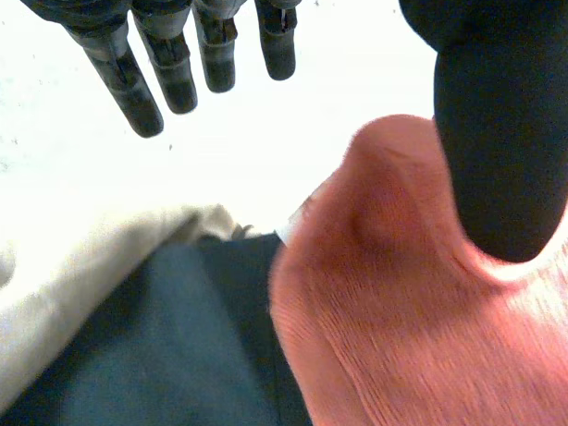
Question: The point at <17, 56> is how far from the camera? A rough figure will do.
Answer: roughly 466 millimetres

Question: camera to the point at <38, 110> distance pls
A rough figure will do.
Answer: roughly 487 millimetres

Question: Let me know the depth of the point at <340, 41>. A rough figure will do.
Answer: roughly 578 millimetres

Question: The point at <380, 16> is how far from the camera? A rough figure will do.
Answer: roughly 585 millimetres

